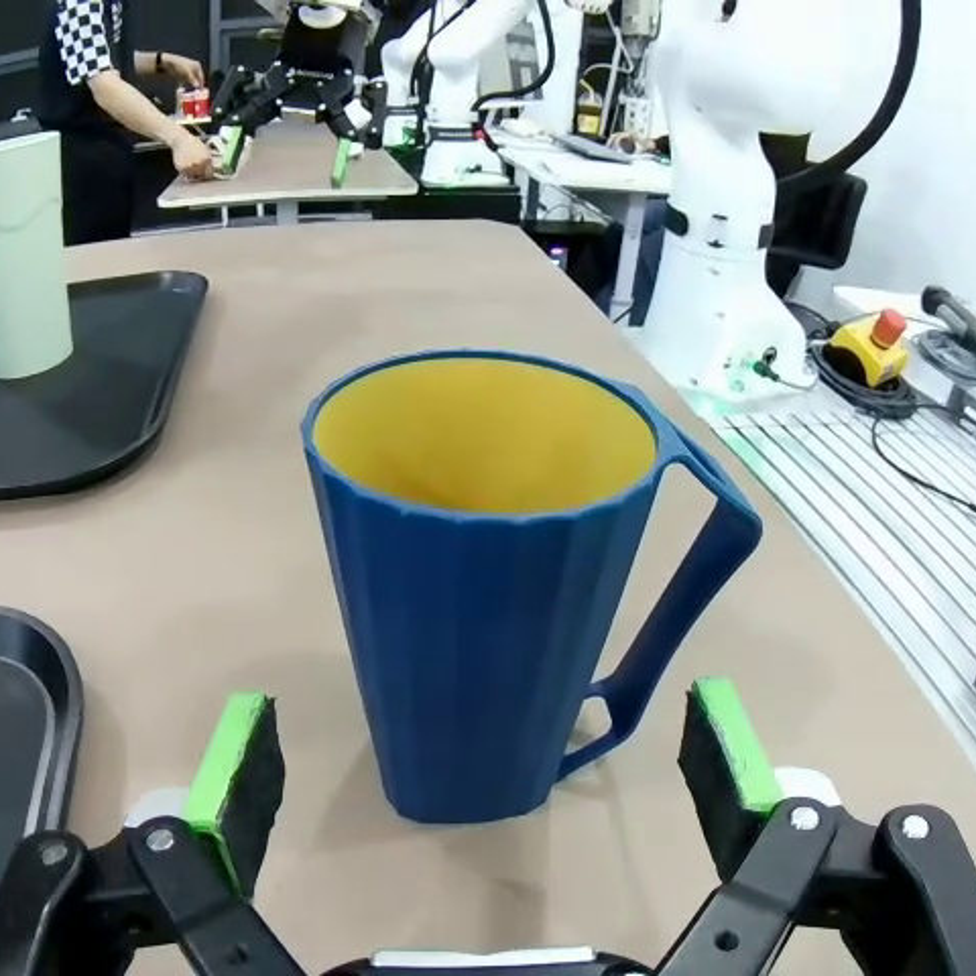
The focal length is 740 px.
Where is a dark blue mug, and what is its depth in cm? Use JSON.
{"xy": [493, 600], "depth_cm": 13.6}
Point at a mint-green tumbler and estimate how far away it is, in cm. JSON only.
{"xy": [7, 253], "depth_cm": 37.9}
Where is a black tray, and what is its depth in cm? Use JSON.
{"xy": [76, 417], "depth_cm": 37.6}
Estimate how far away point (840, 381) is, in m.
0.797
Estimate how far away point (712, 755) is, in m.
0.116
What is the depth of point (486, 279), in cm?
62.5
